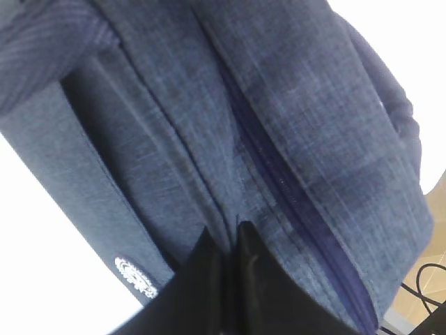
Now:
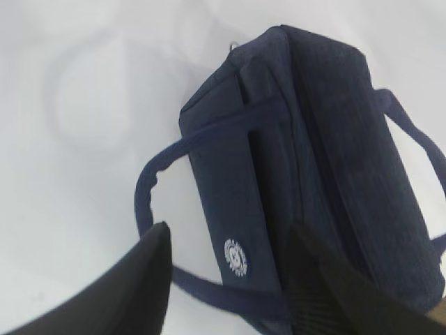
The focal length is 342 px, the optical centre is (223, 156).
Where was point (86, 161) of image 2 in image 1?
out of view
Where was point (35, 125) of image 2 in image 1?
out of view
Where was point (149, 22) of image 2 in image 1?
out of view
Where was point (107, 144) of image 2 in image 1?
out of view
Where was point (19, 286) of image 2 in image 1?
out of view
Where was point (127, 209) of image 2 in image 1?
out of view
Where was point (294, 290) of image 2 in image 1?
on the gripper
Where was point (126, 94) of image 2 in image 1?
out of view
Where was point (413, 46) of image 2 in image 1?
out of view
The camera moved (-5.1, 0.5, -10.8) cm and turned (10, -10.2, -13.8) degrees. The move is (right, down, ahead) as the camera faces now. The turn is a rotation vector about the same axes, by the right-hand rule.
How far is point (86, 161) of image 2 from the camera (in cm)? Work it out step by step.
Same point in image 1: out of view, so can't triangulate
Depth ≈ 35.7 cm
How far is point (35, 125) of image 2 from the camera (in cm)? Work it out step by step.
Same point in image 1: out of view, so can't triangulate
Depth ≈ 34.9 cm
